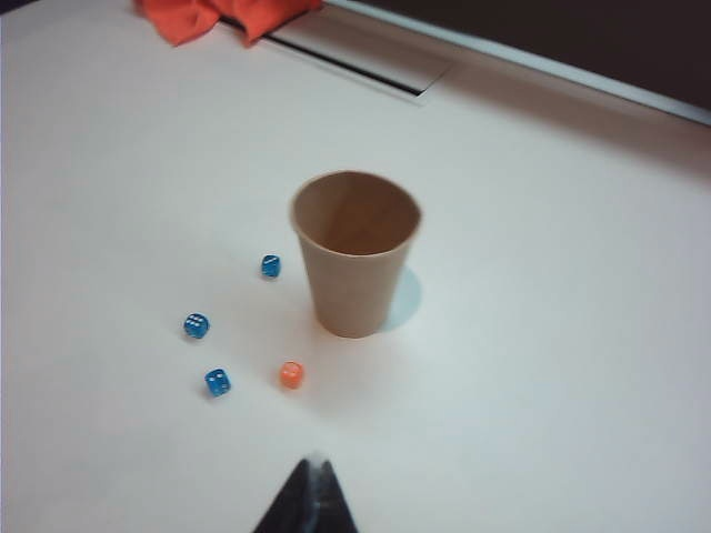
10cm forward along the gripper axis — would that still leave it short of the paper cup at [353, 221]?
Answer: yep
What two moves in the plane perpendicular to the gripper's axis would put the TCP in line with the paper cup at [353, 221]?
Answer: left: 0.1cm and down: 6.8cm
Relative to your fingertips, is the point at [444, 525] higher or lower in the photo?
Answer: lower
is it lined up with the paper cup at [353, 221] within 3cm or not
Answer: nope
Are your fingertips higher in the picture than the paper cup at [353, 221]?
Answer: nope
